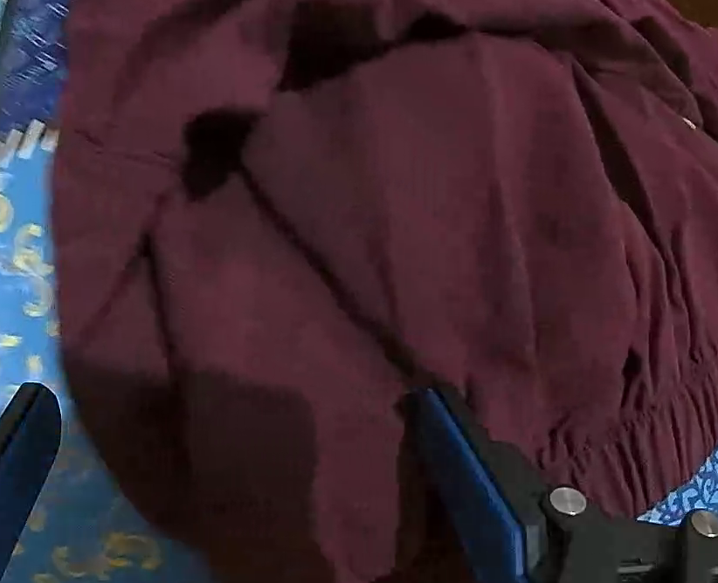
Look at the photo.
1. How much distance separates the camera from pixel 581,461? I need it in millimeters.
134 millimeters
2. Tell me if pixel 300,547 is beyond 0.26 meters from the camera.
No
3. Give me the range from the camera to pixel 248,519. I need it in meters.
0.107 meters
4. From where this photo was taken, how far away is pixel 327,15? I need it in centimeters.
13.6 centimeters
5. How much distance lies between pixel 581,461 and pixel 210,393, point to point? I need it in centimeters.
10.0 centimeters
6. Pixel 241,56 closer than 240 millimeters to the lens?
Yes
